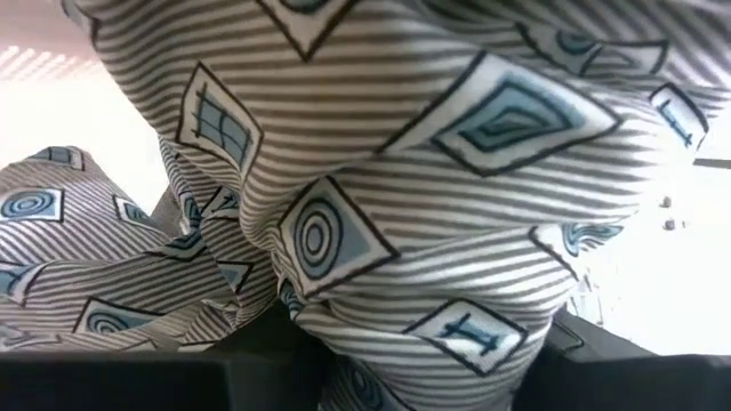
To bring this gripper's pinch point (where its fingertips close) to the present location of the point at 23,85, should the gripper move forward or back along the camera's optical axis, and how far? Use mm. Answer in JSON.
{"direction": "forward", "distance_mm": 146}

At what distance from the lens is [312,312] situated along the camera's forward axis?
0.213 ft

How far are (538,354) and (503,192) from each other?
30 mm

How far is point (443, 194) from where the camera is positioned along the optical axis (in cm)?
5.6

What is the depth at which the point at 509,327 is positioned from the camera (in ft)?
0.196

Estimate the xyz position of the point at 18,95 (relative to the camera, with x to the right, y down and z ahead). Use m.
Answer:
(-0.243, -0.079, 0.255)

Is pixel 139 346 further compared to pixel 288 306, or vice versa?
pixel 139 346

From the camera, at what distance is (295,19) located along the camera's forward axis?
5.2 centimetres

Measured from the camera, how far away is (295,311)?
0.227 ft

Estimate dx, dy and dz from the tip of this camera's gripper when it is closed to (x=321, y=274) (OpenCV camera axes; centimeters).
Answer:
(-1.8, -0.8, -4.6)

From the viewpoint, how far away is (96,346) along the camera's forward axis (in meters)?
0.109

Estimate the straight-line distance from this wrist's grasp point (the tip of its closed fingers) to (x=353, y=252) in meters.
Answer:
0.053

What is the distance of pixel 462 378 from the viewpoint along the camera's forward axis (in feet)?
0.200

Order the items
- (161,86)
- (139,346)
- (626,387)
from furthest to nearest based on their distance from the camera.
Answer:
1. (139,346)
2. (161,86)
3. (626,387)

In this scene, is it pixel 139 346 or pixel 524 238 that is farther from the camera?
pixel 139 346

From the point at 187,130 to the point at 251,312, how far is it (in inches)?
1.92

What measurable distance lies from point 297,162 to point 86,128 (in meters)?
0.316

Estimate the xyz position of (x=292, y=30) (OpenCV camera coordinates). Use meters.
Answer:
(-0.011, -0.026, 0.052)

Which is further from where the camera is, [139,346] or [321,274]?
[139,346]

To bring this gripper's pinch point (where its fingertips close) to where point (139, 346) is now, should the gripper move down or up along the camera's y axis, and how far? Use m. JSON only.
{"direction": "down", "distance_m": 0.021}

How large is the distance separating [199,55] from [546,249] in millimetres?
65

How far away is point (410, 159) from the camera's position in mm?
56

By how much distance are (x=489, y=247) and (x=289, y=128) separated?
37 millimetres

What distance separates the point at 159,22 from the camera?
61mm

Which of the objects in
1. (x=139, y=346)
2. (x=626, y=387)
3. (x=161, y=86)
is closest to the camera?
(x=626, y=387)

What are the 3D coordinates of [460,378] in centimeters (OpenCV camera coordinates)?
(1.5, 2.8, 6.1)
